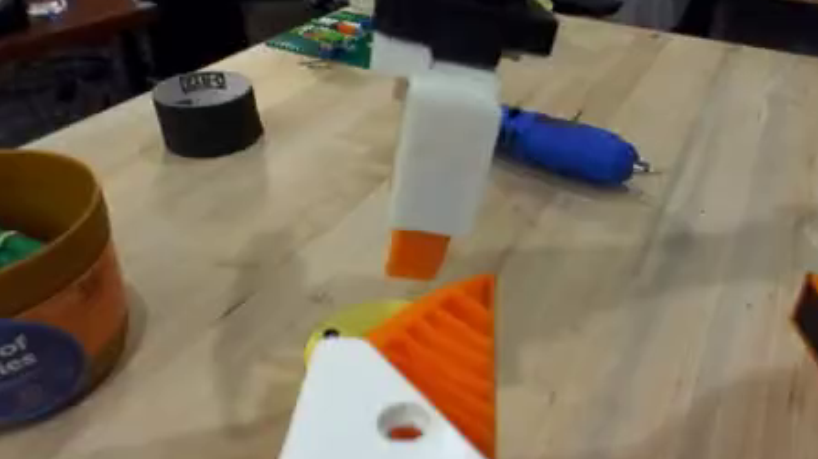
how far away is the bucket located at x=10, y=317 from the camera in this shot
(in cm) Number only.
30
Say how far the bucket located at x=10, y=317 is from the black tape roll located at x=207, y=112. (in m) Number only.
0.31
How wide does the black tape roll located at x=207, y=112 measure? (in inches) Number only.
3
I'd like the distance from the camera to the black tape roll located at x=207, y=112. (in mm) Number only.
571
